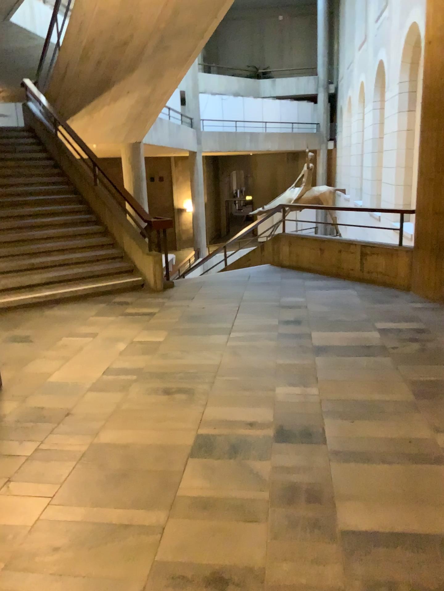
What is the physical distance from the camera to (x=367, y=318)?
490cm

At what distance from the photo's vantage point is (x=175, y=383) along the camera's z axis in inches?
143

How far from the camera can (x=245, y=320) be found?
499 centimetres

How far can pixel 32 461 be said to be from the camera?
8.90 ft

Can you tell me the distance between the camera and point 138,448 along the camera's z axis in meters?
2.81

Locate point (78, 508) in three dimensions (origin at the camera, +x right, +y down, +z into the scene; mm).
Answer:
(-671, 1033, 2330)

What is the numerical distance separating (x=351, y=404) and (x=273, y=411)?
1.69 feet

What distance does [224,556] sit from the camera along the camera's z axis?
6.56 feet

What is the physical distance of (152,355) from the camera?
13.7 ft

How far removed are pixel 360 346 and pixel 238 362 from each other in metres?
1.07

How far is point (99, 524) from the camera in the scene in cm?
222

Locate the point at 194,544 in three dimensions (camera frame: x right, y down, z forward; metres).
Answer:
(-0.11, 1.07, 2.07)

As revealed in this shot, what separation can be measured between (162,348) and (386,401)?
196 cm

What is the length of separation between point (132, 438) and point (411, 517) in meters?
1.56

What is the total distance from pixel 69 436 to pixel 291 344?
207 cm

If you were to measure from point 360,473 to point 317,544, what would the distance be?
22.3 inches

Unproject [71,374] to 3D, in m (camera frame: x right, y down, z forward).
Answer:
(-1.17, 0.67, 3.88)

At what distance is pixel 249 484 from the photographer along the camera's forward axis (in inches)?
96.4
